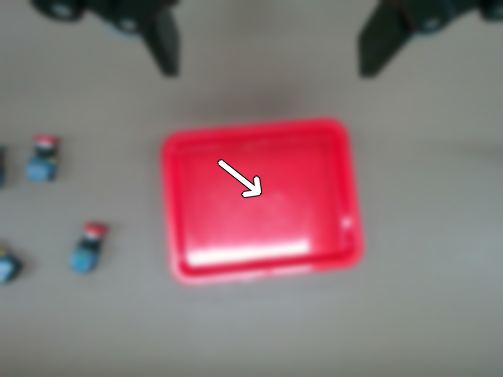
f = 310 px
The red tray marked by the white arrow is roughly 0.334 metres across.
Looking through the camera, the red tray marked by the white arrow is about 0.553 metres away.
